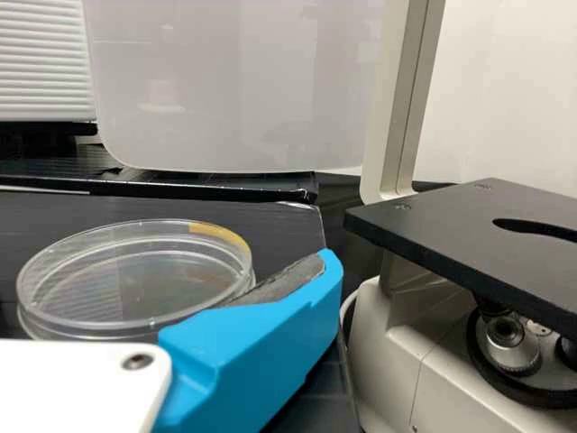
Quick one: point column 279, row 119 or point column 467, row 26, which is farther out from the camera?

point column 467, row 26

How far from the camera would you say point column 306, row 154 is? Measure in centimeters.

about 44.1 centimeters

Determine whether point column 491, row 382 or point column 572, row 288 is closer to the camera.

point column 572, row 288

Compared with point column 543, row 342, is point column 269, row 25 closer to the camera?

nope

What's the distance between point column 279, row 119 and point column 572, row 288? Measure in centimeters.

about 30.5 centimeters

